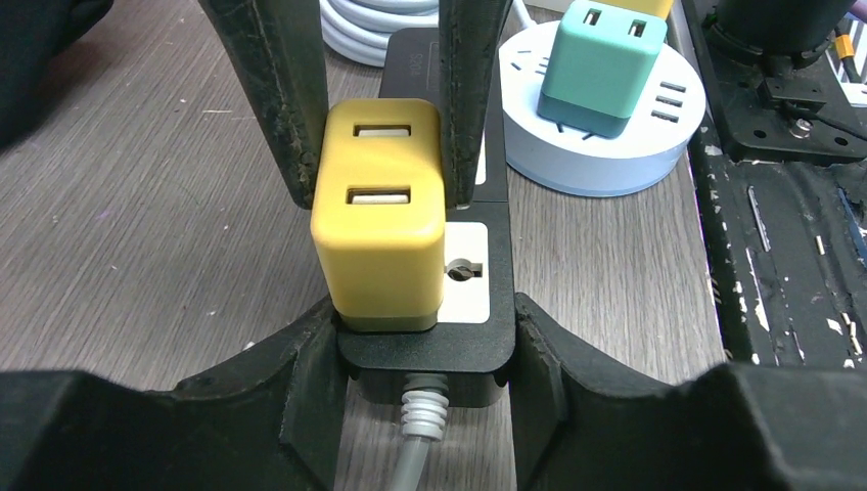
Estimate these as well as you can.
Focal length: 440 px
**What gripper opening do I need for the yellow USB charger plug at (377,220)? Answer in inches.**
~1 in.

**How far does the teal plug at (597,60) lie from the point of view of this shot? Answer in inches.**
~7 in.

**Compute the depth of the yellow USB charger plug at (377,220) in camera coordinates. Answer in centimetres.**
~8 cm.

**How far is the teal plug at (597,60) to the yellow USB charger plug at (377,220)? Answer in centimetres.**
~14 cm.

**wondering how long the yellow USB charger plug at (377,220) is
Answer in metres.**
~0.06 m.

